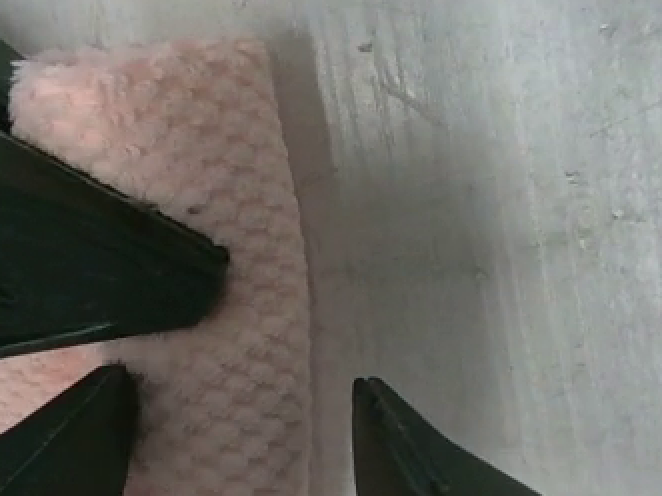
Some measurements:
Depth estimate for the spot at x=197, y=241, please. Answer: approximately 13.6 centimetres
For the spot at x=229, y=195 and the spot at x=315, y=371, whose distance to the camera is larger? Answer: the spot at x=315, y=371
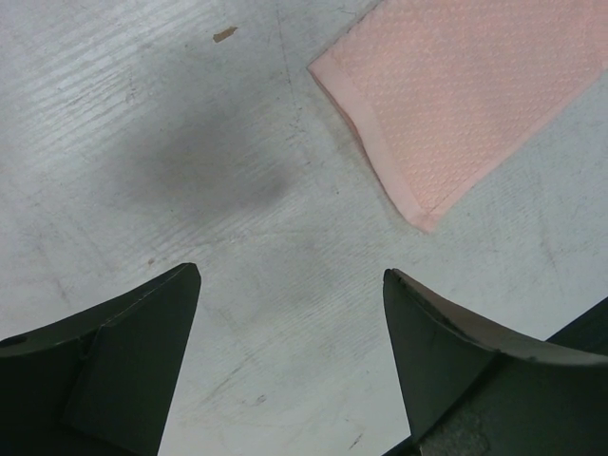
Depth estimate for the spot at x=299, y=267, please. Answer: approximately 23.5 centimetres
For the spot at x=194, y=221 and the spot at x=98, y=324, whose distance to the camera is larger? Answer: the spot at x=194, y=221
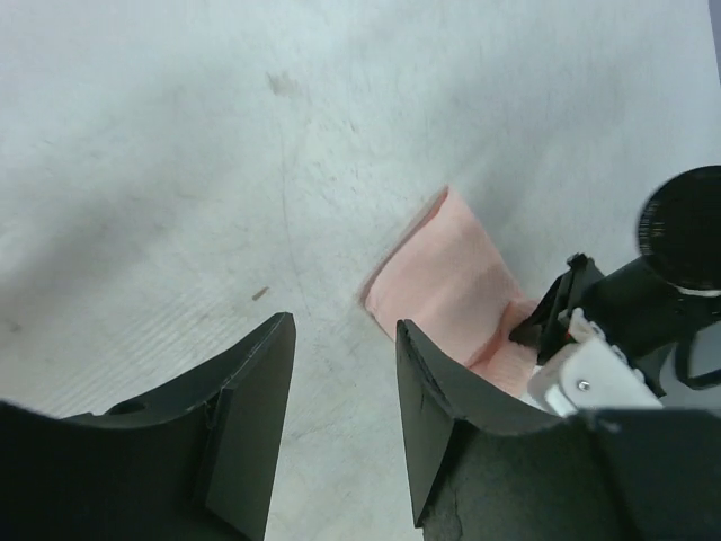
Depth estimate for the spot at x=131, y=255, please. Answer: approximately 22.9 centimetres
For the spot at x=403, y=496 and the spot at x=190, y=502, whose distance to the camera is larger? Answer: the spot at x=403, y=496
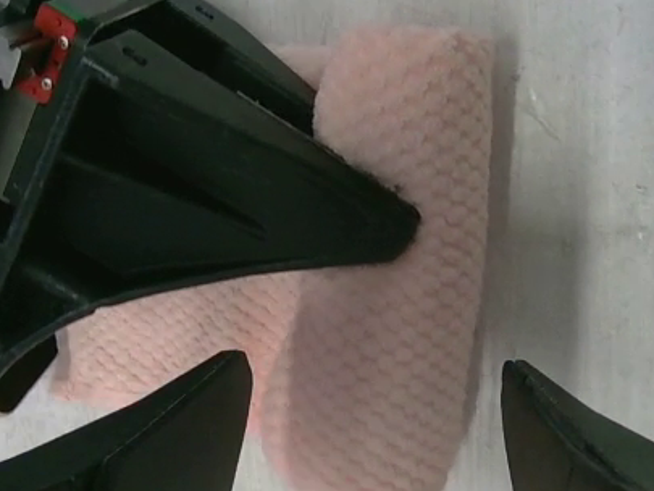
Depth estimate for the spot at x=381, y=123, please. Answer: approximately 15.5 centimetres
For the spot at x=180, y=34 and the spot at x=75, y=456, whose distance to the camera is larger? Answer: the spot at x=180, y=34
